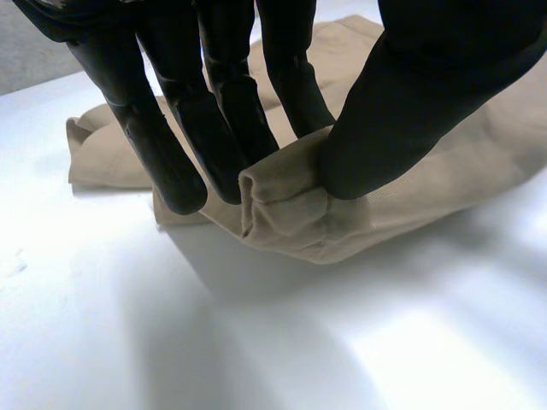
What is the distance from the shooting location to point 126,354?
18.9cm

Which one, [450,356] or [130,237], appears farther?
[130,237]

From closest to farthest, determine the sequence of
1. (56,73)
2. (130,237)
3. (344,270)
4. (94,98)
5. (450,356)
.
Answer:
(450,356) → (344,270) → (130,237) → (94,98) → (56,73)

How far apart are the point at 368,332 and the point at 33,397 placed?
182mm

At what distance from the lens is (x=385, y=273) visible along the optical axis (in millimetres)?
207

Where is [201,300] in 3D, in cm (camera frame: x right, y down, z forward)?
(-4.6, 5.8, 21.0)

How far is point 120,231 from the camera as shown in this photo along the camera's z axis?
27.1 cm

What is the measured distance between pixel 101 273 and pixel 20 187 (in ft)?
0.633

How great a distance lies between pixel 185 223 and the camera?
10.29 inches

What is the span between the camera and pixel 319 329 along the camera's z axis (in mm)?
186

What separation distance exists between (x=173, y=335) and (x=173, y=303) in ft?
0.072

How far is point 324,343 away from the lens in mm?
179

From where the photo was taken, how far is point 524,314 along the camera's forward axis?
0.587 feet

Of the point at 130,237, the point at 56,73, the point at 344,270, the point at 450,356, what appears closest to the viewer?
the point at 450,356

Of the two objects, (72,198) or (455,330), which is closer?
(455,330)

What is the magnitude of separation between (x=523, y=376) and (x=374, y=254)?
0.309ft

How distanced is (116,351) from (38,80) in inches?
27.91

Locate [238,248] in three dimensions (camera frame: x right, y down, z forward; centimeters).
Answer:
(-2.6, 2.9, 23.7)

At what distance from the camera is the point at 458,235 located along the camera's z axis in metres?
0.223

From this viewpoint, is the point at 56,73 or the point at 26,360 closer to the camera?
the point at 26,360

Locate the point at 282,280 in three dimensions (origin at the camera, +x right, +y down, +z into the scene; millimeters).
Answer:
(5, 46, 213)

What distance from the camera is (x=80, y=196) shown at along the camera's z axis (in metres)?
0.321
